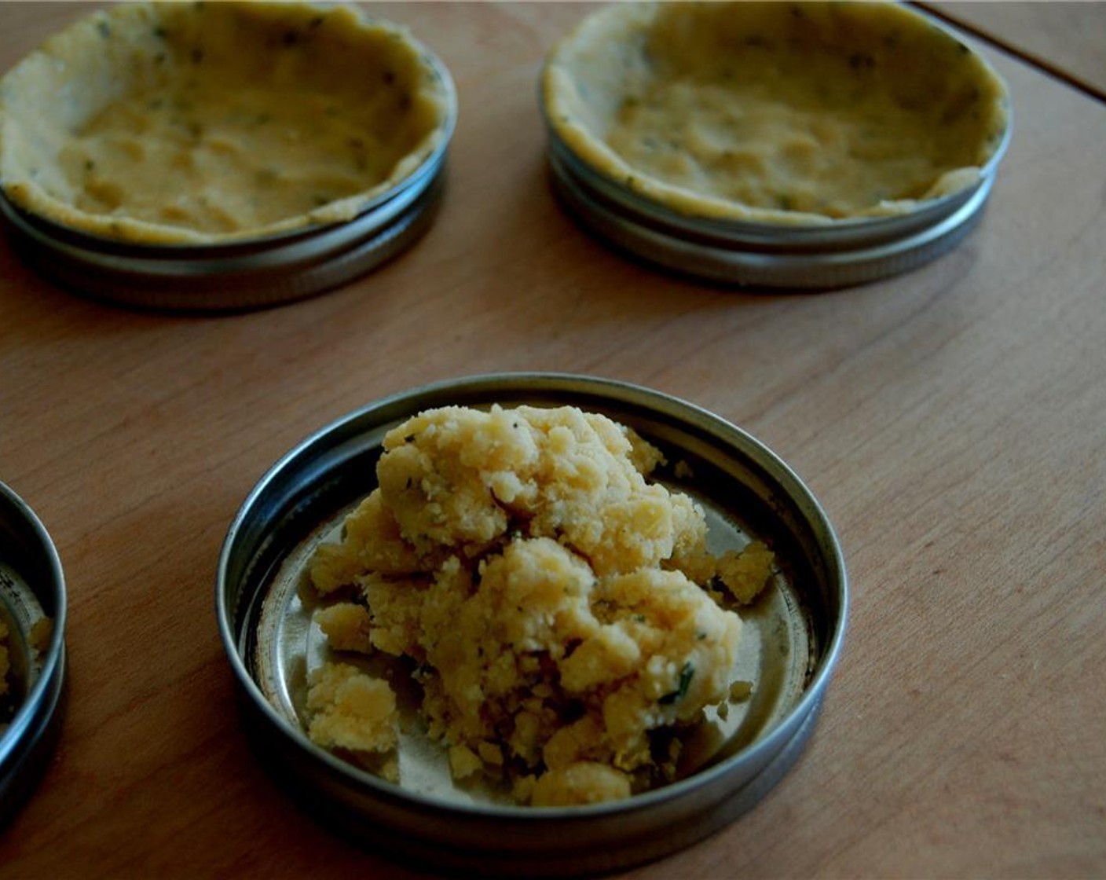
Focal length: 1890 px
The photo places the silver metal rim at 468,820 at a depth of 23.7 centimetres.
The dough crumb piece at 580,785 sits 24.5 centimetres from the camera.
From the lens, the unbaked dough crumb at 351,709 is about 25.7 centimetres away.
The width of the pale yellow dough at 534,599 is 5.6 centimetres.
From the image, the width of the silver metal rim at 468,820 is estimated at 8.0 centimetres.
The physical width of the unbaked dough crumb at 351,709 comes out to 1.2 centimetres.
